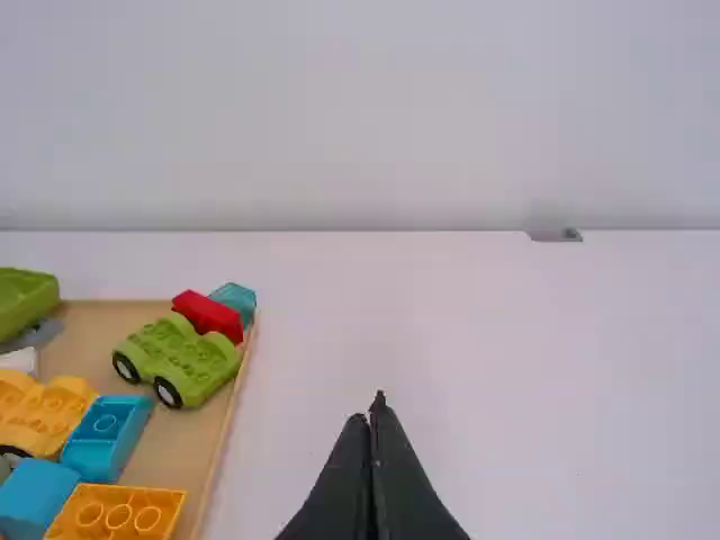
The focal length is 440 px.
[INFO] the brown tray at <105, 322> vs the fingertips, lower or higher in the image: higher
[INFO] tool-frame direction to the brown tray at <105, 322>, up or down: down
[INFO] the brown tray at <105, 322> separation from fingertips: 39.9 cm
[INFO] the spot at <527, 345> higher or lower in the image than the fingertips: higher
